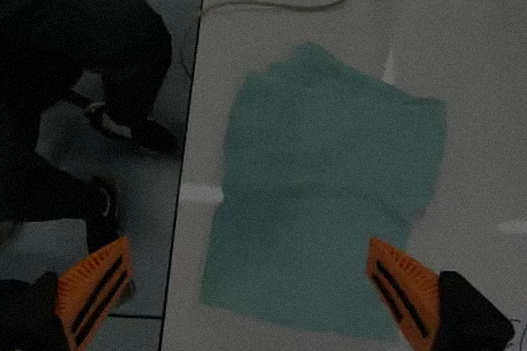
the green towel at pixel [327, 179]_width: 17.3 centimeters
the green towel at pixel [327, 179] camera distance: 25.6 centimeters
